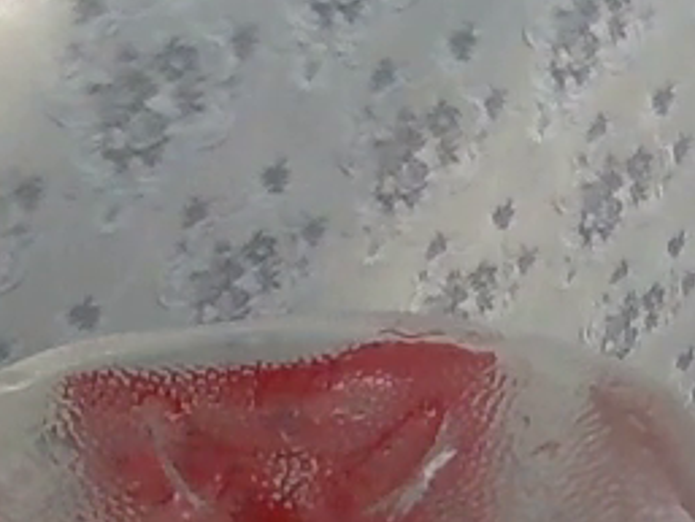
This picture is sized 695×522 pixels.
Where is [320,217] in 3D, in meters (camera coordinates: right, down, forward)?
(-0.011, -0.016, 0.416)

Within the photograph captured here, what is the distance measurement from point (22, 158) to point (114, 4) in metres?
0.058

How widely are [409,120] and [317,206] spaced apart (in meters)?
0.048

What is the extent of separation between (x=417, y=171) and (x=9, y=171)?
163mm

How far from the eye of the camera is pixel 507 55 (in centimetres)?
42.1

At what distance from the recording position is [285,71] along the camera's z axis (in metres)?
0.376

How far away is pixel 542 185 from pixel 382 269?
0.080 m

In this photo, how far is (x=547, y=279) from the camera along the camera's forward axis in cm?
50.0

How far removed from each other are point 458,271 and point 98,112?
0.185 m

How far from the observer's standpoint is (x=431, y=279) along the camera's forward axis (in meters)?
0.463

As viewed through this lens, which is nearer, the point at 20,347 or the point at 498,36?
the point at 20,347

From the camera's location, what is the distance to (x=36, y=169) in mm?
347

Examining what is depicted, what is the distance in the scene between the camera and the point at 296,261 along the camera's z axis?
420 mm

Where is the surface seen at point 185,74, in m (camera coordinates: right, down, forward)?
(-0.055, -0.062, 0.358)

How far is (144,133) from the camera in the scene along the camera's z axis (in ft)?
1.183

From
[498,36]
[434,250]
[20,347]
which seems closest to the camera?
[20,347]

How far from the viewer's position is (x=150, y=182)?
370mm

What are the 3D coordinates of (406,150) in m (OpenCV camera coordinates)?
(0.022, -0.043, 0.420)

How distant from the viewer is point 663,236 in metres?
0.525

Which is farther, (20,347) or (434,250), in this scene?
(434,250)

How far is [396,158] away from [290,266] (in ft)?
0.193

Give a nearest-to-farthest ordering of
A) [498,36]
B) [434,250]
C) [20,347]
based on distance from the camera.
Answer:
[20,347]
[498,36]
[434,250]
